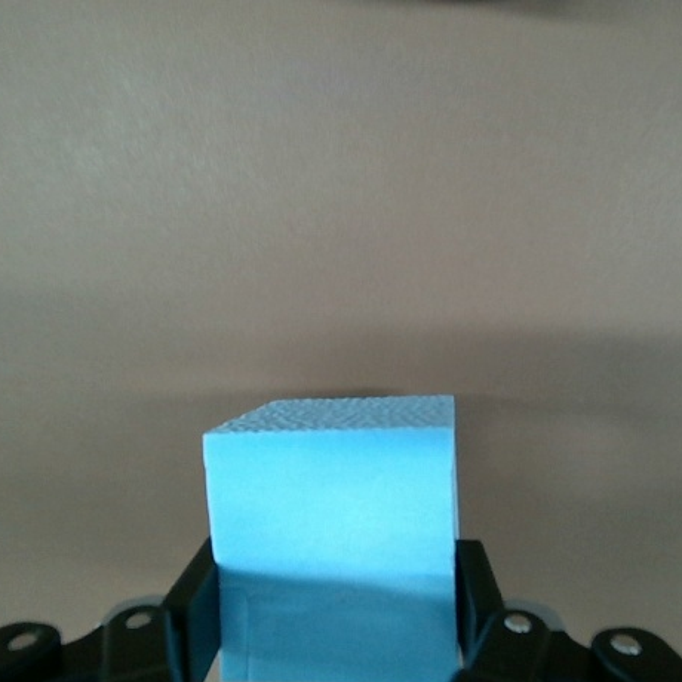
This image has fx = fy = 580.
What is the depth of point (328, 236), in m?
0.20
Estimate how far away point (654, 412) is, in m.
0.21
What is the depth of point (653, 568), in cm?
22.2
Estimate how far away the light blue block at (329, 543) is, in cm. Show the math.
Real size ≈ 5.4 cm
Opposite edges: (212, 547), (454, 540)
Size in pixels = √((454 - 212)² + (547 - 540)²) = 242 px
Distance = focal length · real size / size in pixels = 580 · 5.4 / 242 = 12.9 cm
